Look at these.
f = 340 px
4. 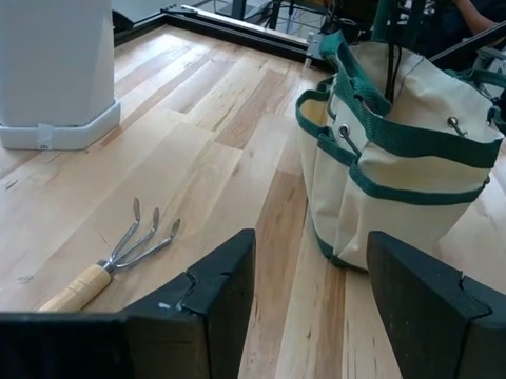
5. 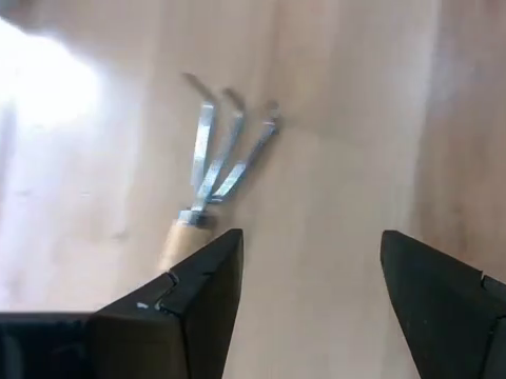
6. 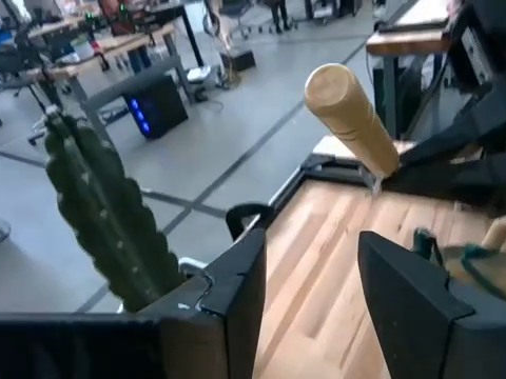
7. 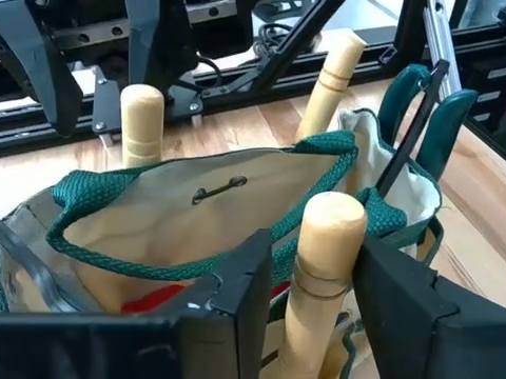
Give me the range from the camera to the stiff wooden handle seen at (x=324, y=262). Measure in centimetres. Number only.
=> 9.1
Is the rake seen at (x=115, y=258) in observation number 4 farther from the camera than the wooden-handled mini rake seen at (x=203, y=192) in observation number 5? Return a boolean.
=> true
